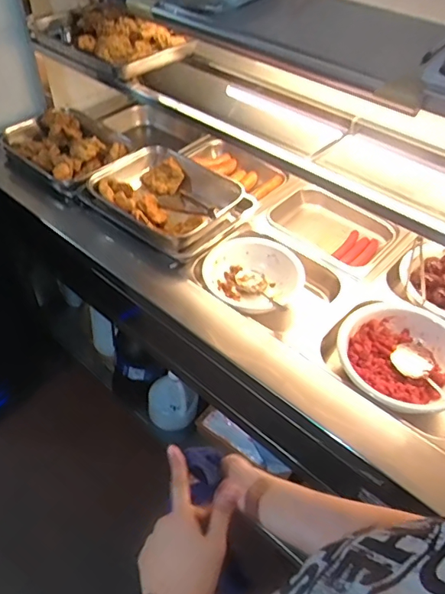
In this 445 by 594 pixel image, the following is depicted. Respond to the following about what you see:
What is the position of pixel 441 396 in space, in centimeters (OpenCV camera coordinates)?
(40.2, 18.3, 90.5)

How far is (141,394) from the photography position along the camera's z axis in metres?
1.527

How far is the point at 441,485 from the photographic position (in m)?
0.815

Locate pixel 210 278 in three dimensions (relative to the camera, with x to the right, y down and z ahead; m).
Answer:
(-0.028, -0.042, 1.104)

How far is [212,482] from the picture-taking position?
577mm

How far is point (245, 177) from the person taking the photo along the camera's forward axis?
148.5cm

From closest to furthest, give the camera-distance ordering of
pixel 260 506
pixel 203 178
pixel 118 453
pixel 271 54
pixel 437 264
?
1. pixel 260 506
2. pixel 271 54
3. pixel 437 264
4. pixel 203 178
5. pixel 118 453

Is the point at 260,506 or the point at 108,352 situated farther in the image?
the point at 108,352

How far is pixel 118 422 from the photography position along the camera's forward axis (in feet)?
6.204

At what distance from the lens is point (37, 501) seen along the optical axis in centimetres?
165.8

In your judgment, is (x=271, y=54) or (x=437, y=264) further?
(x=437, y=264)

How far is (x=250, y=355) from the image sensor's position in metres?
0.999

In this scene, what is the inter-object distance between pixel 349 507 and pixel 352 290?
0.622 m

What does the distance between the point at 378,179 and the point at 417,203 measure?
119 millimetres

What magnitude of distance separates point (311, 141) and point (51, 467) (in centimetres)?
144.6

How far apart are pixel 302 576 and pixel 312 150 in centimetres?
118.0

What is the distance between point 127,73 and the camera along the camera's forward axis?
1.113 meters

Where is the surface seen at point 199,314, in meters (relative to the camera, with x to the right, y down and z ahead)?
(-0.050, 0.037, 1.026)

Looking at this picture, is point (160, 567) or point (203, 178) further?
point (203, 178)

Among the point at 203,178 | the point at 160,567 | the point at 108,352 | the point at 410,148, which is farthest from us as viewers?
the point at 108,352

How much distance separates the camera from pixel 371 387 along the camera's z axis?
88.7 centimetres

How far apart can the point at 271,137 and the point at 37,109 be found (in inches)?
28.45

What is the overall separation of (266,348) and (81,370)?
112.8 cm
